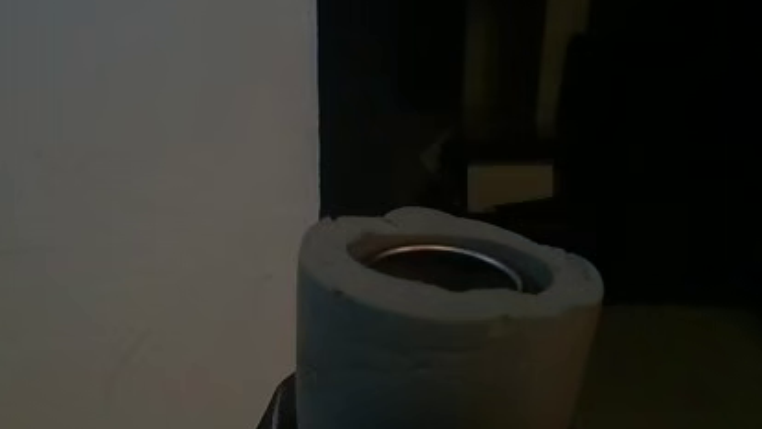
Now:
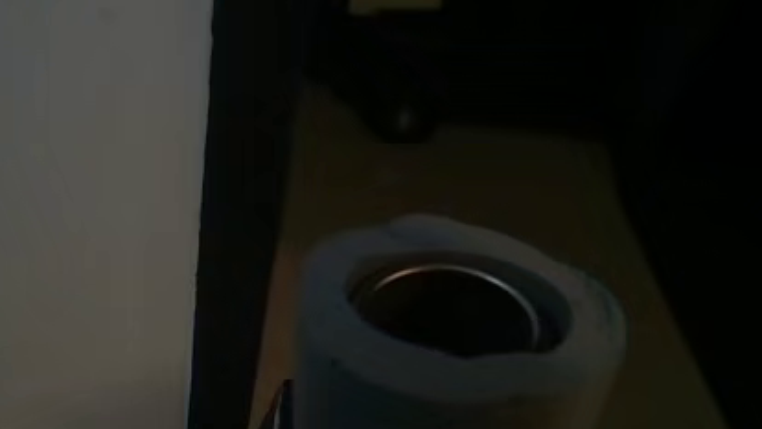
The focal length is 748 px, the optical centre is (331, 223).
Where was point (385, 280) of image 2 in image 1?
moved
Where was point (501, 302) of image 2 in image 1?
moved
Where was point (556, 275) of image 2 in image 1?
on the gripper
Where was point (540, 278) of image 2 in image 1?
on the gripper
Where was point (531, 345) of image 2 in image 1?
on the gripper
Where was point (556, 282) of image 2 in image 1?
on the gripper
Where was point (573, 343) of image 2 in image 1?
on the gripper
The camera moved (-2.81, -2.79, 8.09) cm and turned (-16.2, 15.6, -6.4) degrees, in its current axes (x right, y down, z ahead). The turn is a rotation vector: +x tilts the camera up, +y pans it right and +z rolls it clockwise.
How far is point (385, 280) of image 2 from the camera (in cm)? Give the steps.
Match in image 1: it moved, so can't triangulate
Estimated depth ≈ 7.2 cm
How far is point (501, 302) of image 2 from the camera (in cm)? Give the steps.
Match in image 1: it moved, so can't triangulate
Estimated depth ≈ 7.2 cm
